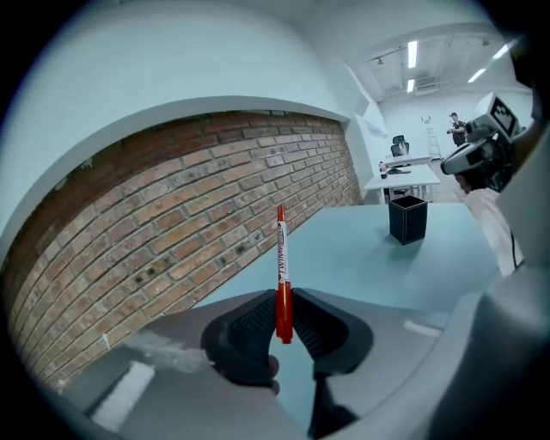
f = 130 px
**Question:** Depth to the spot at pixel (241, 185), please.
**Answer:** 519 millimetres

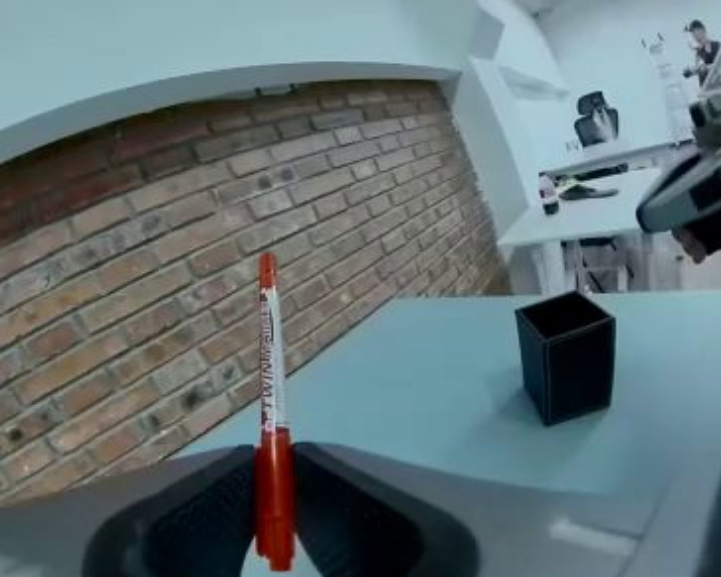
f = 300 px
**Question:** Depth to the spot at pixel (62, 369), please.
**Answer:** 327 millimetres

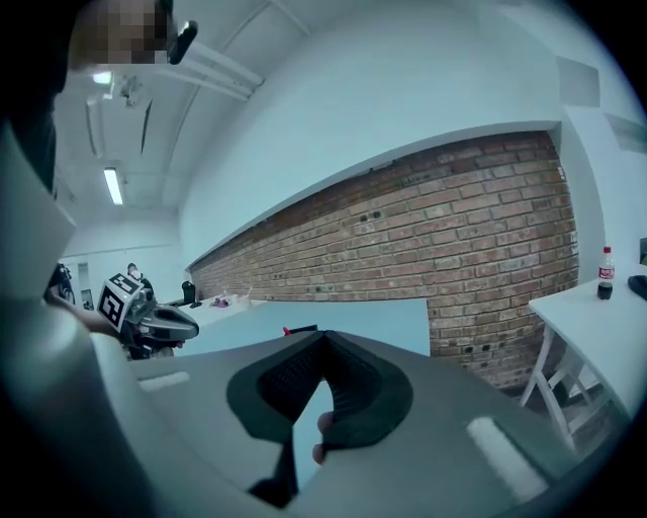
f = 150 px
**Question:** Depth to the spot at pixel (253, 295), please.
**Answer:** 1365 millimetres

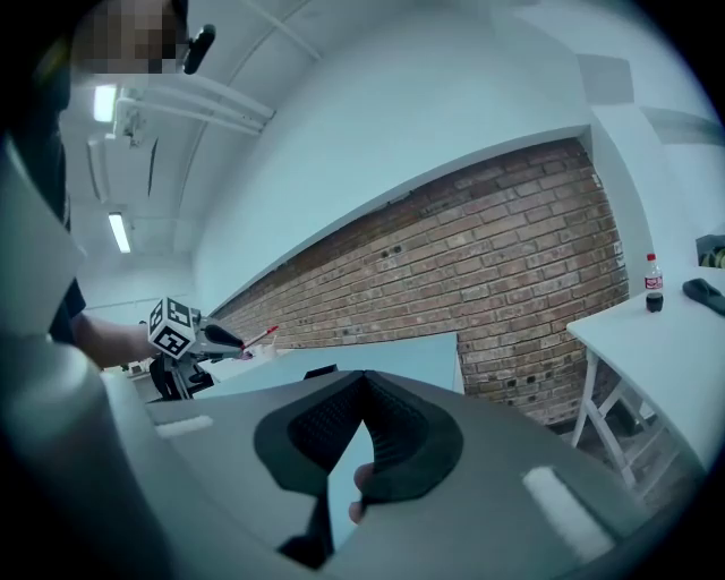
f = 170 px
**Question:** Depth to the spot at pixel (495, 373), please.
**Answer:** 599 millimetres

